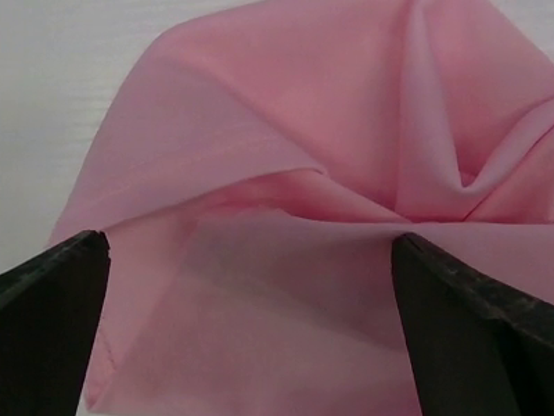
In this image, is the cloth near x=290, y=132 less than 7.4 cm from the tips of the fingers? Reply YES or NO.

YES

